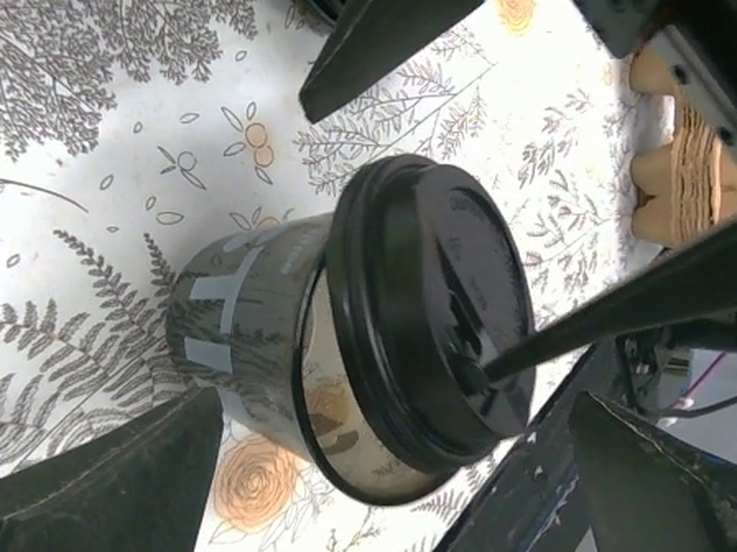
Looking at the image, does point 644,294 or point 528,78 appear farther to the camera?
point 528,78

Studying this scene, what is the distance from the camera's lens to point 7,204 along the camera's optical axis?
0.630 feet

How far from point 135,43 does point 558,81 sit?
271mm

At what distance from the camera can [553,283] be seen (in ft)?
1.347

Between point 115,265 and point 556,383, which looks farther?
point 556,383

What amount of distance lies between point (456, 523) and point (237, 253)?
23.0 centimetres

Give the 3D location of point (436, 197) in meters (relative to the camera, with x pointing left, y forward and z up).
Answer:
(-0.017, 0.162, 0.019)

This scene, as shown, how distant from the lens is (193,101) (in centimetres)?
23.2

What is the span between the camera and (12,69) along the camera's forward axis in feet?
0.632

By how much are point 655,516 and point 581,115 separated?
37.1 centimetres

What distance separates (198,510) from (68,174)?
120 millimetres

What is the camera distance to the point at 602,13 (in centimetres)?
17.1

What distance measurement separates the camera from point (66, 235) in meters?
0.204

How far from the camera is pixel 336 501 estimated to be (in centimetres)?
28.6

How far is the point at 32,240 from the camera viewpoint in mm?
197

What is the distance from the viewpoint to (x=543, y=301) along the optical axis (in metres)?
0.403

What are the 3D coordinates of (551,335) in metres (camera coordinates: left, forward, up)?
(-0.043, 0.147, -0.014)

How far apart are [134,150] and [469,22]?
19.8 centimetres

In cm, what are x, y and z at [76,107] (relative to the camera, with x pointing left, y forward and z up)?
(8.9, 20.5, 5.1)

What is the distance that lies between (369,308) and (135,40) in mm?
135

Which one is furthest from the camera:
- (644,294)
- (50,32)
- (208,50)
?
(208,50)

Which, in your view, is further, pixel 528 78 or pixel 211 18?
pixel 528 78

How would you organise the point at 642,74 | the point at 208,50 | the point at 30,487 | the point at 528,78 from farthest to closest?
1. the point at 642,74
2. the point at 528,78
3. the point at 208,50
4. the point at 30,487
